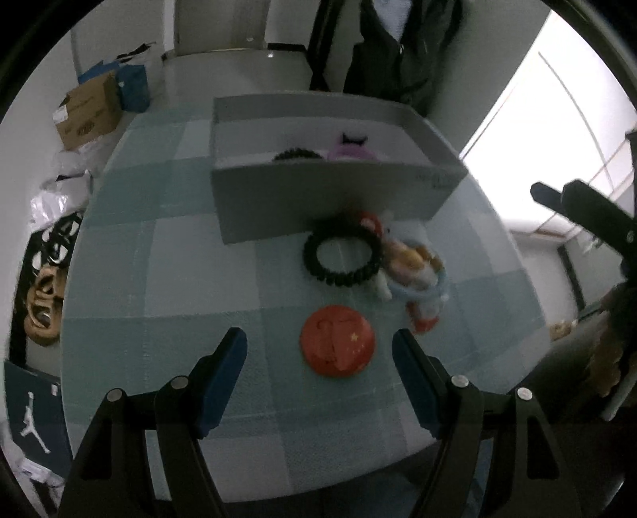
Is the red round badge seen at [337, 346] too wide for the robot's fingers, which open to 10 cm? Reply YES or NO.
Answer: NO.
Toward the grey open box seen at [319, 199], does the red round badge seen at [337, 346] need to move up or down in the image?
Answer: up
